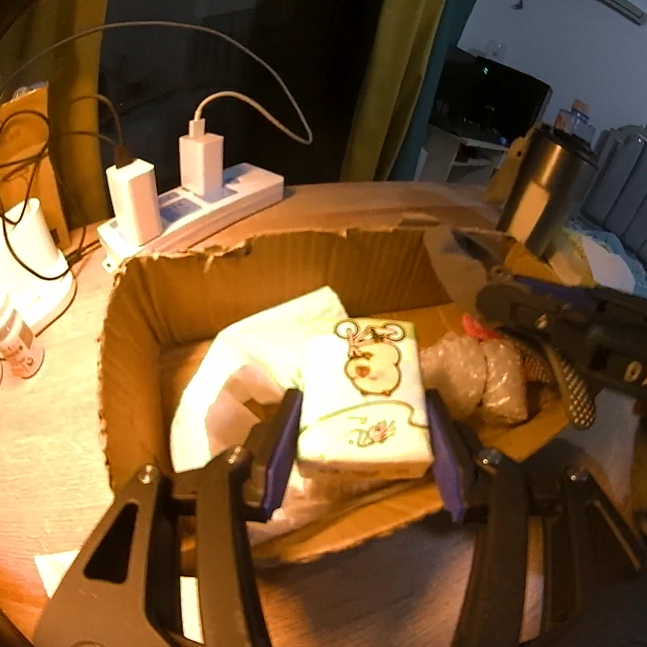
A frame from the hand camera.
1. Would pulling the white power strip to the right bring it closer to the centre of the photo?
yes
2. If the picture stays fixed, which way must the frame move to put the white power strip in the centre, right or left?
left
